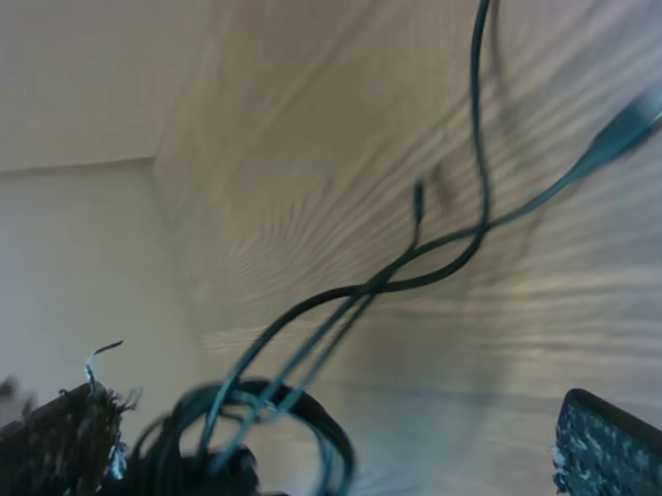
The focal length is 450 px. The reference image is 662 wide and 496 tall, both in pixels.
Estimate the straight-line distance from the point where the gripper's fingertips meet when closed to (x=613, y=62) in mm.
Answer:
196

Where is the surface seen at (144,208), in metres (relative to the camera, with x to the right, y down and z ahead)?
(-0.397, -0.084, 0.961)

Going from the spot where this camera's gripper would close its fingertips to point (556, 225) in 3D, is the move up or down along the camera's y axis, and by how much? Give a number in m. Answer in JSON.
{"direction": "up", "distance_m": 0.046}

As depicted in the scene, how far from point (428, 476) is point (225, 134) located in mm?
456

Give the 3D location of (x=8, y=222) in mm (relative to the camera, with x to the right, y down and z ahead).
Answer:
(-596, -47, 839)

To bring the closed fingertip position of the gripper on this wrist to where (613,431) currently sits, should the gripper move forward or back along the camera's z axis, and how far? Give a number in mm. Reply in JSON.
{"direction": "back", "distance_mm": 19}

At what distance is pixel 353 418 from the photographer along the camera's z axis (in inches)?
18.41

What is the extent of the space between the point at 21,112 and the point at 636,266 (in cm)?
75.7

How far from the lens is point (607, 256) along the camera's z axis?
0.215m

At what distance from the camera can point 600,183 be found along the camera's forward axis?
0.210 meters

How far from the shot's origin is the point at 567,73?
0.211 m

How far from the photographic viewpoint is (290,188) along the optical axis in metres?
0.469

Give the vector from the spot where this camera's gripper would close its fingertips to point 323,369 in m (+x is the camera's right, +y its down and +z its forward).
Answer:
(-0.011, 0.102, 0.405)

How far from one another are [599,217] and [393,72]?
166 millimetres

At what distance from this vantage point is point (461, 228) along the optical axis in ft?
0.945

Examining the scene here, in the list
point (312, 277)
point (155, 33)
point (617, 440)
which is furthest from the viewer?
point (155, 33)

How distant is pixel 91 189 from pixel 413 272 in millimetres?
810

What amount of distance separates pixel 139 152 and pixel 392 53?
0.740 metres

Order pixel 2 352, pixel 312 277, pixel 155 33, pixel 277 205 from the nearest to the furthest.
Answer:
pixel 312 277, pixel 277 205, pixel 155 33, pixel 2 352

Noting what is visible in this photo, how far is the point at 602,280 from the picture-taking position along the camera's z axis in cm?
21.9

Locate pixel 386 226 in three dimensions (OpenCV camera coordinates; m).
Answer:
(0.044, -0.017, 0.351)

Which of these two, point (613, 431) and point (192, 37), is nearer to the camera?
point (613, 431)

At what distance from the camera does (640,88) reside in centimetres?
18.7

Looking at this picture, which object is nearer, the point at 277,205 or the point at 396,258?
the point at 396,258

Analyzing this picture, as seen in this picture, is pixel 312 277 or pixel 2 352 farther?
pixel 2 352

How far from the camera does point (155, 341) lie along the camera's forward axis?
0.919 metres

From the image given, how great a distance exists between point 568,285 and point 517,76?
0.115m
